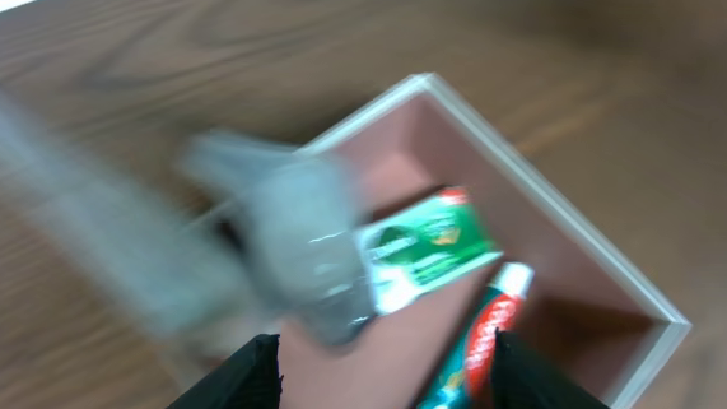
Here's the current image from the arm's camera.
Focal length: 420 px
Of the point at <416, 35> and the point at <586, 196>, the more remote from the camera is the point at <416, 35>.
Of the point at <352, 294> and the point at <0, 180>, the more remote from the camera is the point at <0, 180>.
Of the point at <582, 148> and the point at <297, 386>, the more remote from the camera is the point at <582, 148>.
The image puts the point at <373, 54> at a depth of 0.36 m.
